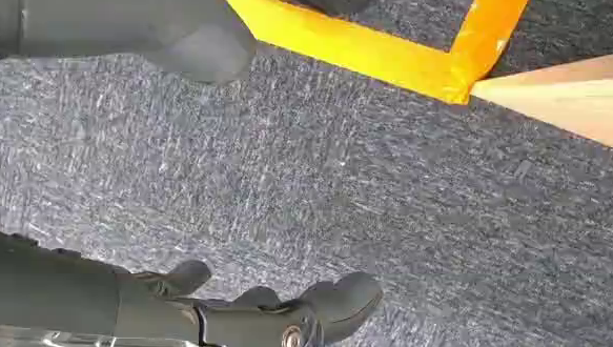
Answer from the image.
How far from the camera would you say the point at 345,260 is, in mm?
697 millimetres
I want to know how far the point at 69,236 is from the camera. Report lengths in mm.
753 millimetres
Where along the depth axis is the point at 312,100, counting from the camera, in mm?
659 millimetres
depth of the point at 564,53
Report lengths in mm.
610 millimetres
